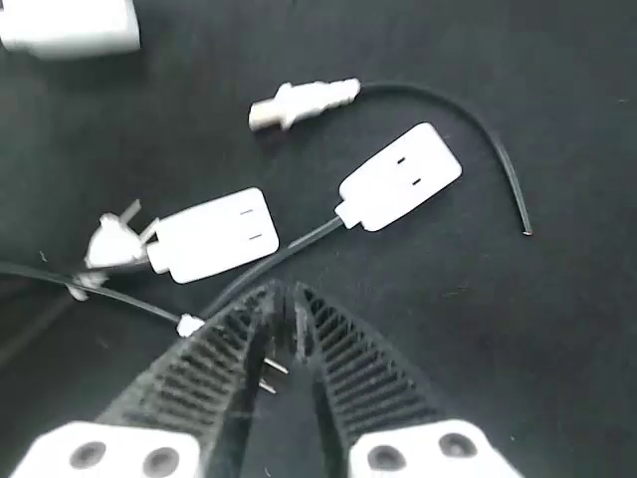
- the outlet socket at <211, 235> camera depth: 19.7 cm
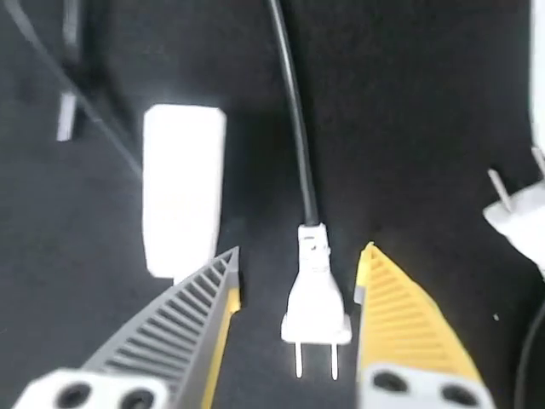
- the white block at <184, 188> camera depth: 11.0 cm
